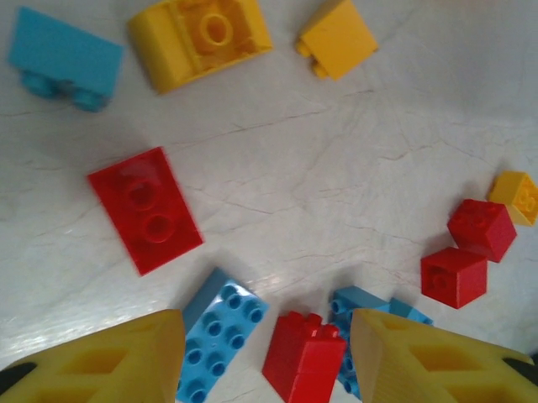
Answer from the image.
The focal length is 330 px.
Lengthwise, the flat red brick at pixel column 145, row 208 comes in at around 4.7 cm.
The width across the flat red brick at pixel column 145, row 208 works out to 3.0 cm.
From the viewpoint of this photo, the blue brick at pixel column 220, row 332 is 16.3 cm away.
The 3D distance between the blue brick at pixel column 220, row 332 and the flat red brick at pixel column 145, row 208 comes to 7.2 cm.
